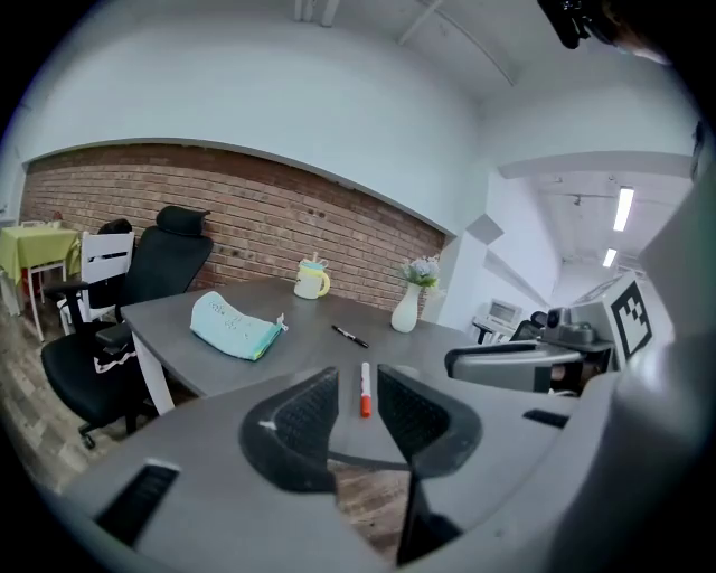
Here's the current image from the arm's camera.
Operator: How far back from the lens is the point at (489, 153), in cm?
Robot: 106.2 cm
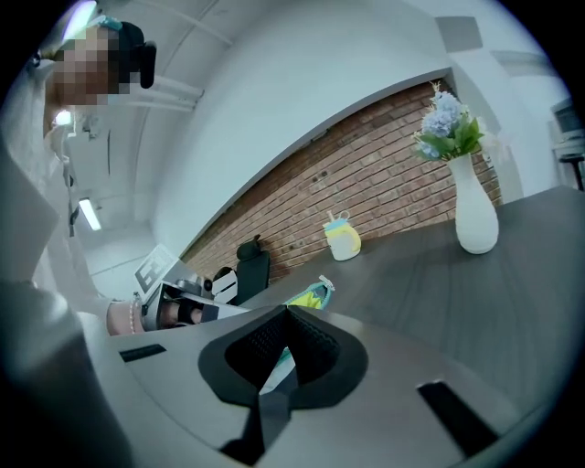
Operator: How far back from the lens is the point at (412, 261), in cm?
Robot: 28.7 cm
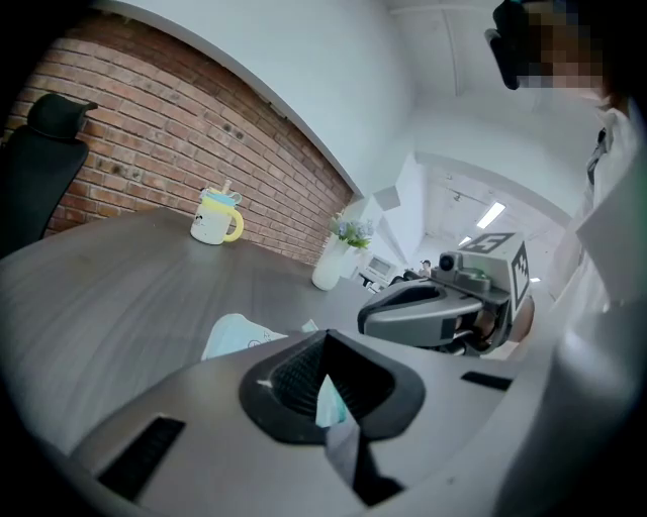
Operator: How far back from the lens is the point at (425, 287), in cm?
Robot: 14.9 cm
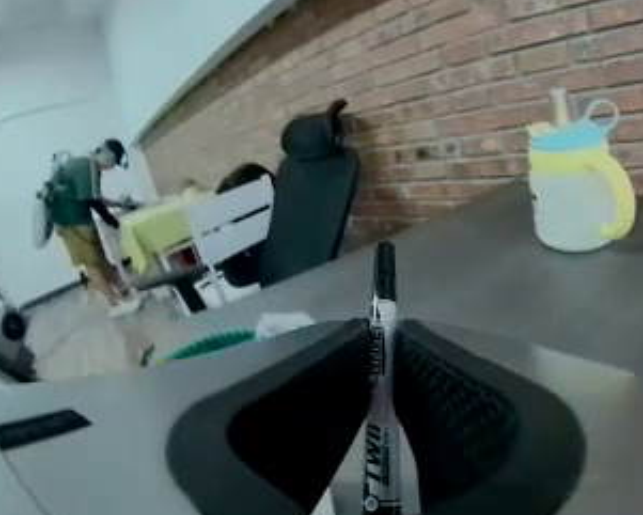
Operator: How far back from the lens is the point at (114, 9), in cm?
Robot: 227.0 cm
